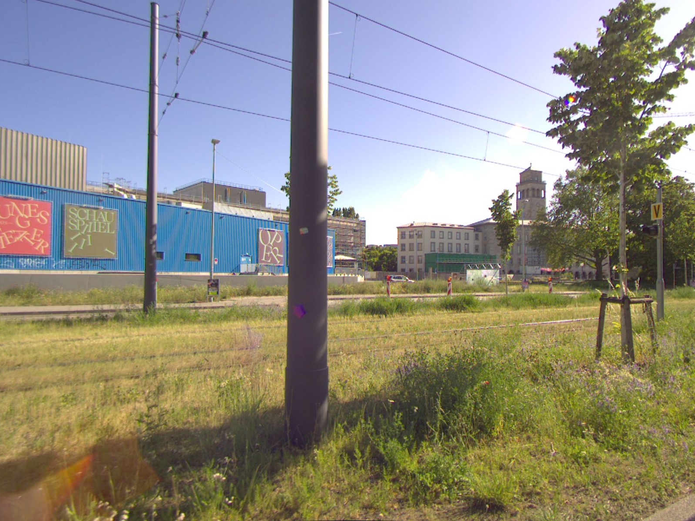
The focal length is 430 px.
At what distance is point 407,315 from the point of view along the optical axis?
14810 millimetres

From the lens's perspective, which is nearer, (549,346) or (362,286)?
(549,346)

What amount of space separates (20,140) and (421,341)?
59601 millimetres

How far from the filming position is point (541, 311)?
15272 millimetres

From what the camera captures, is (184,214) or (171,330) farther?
(184,214)

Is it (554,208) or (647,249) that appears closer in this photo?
(647,249)

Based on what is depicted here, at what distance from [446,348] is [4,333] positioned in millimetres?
9767

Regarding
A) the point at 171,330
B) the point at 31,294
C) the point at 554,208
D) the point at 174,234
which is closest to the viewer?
the point at 171,330

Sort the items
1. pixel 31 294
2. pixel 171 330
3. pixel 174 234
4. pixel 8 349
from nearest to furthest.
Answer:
pixel 8 349, pixel 171 330, pixel 31 294, pixel 174 234

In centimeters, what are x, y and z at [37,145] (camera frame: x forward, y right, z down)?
(5212, -3727, -1327)

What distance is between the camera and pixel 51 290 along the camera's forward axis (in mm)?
22219

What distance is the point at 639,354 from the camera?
6387mm

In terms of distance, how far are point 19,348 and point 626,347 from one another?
984cm

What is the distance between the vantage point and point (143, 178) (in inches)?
539

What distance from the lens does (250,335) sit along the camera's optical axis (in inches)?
377

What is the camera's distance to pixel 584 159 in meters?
7.04

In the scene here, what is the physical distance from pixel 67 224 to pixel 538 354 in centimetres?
4093

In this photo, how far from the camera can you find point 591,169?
23.7 ft

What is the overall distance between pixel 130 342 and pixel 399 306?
9.41 metres

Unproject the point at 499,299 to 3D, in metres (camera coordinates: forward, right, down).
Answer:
(20.36, 7.28, 1.79)

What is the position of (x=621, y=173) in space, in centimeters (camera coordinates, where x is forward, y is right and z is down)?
(627, 405, -124)

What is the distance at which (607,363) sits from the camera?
6629 mm

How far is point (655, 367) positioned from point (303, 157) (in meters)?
5.01
